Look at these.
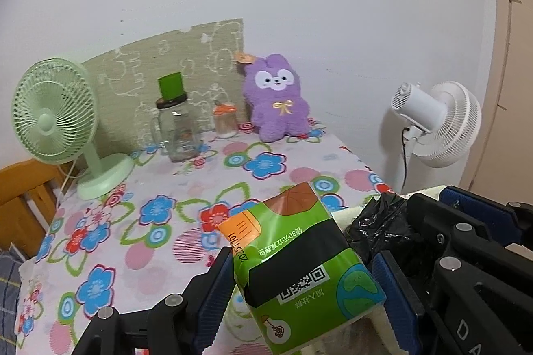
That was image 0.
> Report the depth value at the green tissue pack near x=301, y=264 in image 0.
Roughly 10.3 centimeters.
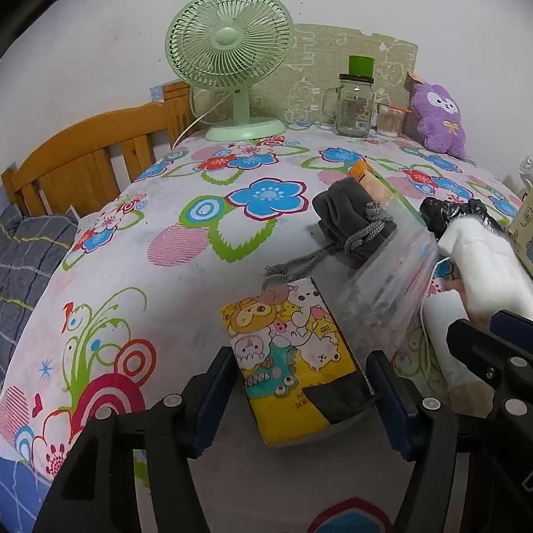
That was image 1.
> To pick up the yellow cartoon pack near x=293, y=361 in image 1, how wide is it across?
Close to 4.6 centimeters.
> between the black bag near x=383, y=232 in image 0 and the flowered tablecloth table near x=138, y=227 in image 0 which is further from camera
The flowered tablecloth table, it's more distant.
